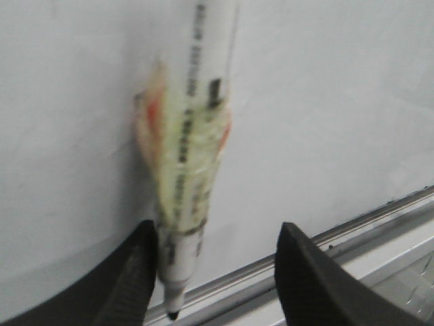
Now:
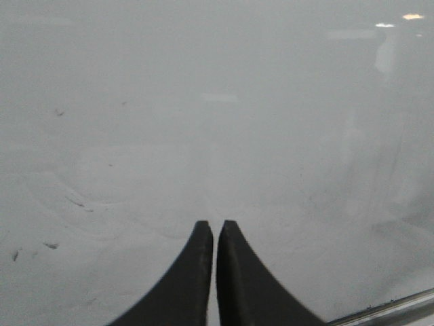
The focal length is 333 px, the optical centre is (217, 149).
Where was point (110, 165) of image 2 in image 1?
out of view
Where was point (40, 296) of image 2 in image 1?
out of view
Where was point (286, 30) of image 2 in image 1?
out of view
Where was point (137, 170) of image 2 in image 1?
out of view
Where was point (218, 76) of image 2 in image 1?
out of view
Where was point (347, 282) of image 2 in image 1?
[359, 162]
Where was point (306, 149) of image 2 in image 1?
out of view
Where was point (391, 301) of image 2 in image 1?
[425, 189]
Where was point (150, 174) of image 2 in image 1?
out of view
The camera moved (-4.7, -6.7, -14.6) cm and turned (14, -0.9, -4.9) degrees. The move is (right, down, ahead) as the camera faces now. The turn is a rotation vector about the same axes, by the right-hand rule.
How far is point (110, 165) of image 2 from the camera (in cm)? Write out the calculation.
Match in image 1: out of view, so can't triangulate
Depth by eye ~ 18.6 cm
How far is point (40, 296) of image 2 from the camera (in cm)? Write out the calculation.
Match in image 1: out of view, so can't triangulate
Depth by eye ~ 19.0 cm
